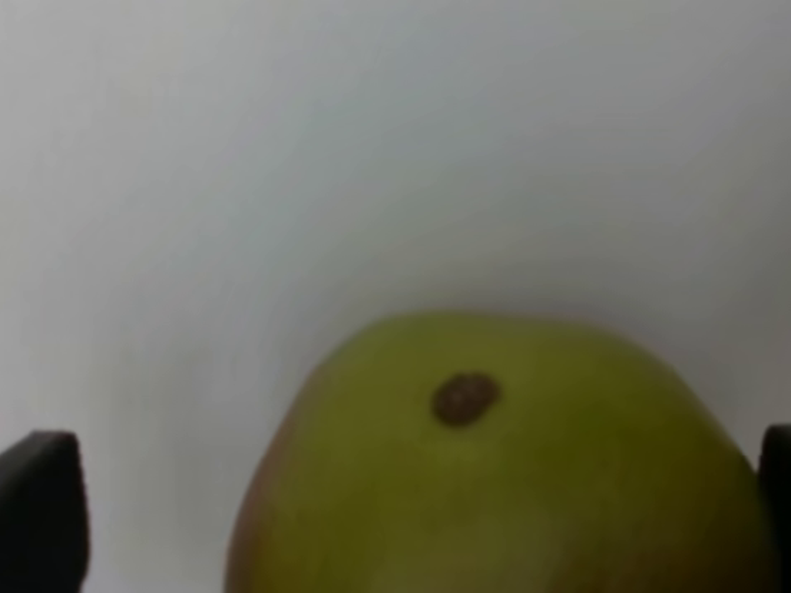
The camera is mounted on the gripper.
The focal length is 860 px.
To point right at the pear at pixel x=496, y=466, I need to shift 0.6 cm right and 1.7 cm up.
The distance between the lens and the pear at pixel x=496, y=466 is 9.4 cm.
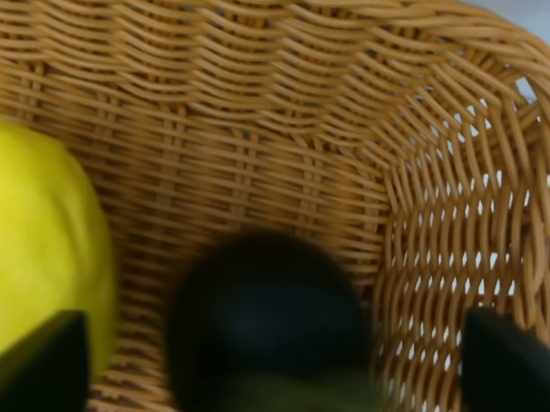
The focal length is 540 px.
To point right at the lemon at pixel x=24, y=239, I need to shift 5.7 cm left and 1.8 cm up.
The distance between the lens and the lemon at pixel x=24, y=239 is 12.4 cm.
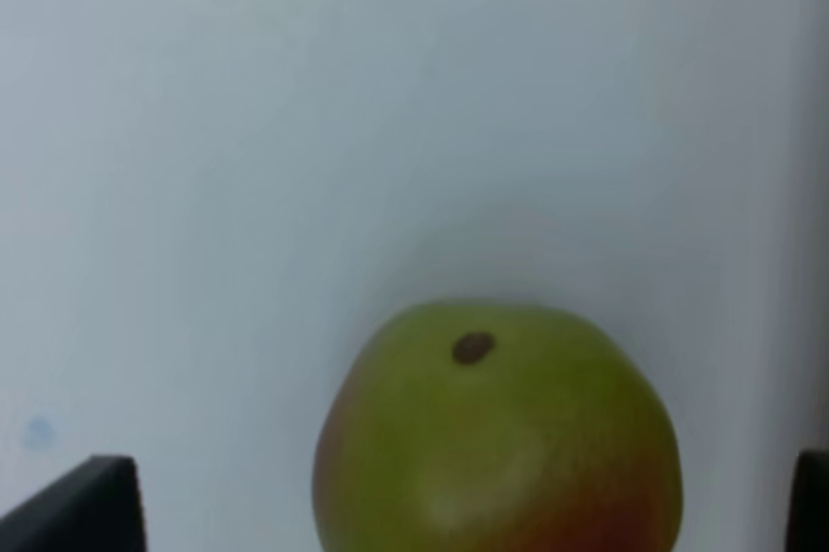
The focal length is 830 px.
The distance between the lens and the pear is 14.0 cm.
